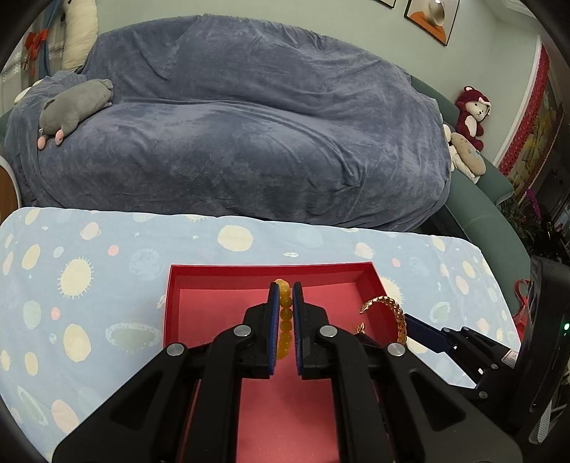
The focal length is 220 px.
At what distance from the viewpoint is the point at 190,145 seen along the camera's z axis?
608mm

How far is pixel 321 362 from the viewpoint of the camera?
66 mm

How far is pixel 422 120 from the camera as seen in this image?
960 millimetres

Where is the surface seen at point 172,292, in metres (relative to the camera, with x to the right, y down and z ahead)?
(-0.115, 0.063, 0.197)

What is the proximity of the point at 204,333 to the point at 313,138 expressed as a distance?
72.9 centimetres

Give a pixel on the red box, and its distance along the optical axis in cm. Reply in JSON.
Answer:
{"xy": [221, 274], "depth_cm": 22.4}

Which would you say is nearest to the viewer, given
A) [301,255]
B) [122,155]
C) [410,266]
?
[301,255]

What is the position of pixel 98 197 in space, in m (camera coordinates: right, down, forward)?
(-0.690, -0.126, 0.586)

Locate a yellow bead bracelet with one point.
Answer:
(285, 316)

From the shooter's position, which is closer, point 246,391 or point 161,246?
point 246,391

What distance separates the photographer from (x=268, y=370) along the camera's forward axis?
0.065m

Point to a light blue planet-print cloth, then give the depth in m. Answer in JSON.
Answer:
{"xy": [107, 248], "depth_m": 0.235}

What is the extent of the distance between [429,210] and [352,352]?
1.175 metres

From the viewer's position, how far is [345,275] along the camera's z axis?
0.277m

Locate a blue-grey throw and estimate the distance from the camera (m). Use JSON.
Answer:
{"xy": [249, 142], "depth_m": 0.662}

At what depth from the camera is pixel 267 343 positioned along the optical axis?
7.5cm

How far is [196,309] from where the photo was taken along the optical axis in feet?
0.721

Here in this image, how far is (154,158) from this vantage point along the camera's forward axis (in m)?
0.583

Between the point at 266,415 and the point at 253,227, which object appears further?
the point at 253,227

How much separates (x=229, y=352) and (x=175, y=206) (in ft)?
2.483

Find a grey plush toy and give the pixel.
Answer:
(74, 107)

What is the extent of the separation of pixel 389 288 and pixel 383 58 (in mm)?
1586
